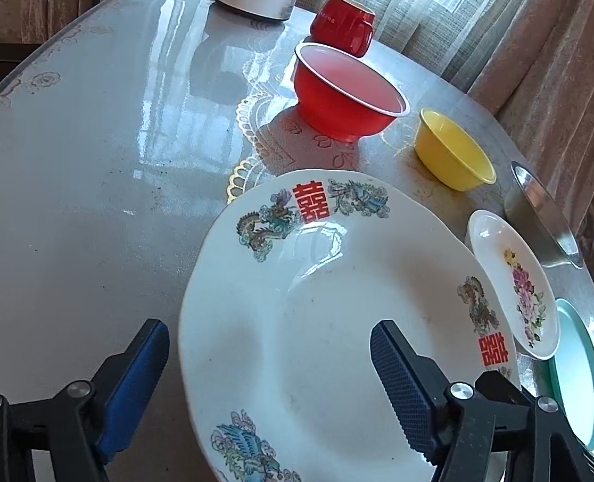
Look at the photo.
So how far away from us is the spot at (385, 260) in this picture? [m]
0.195m.
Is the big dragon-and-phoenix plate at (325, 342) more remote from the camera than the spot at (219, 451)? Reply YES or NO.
YES.
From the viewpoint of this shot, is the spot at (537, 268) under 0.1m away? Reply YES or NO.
NO.
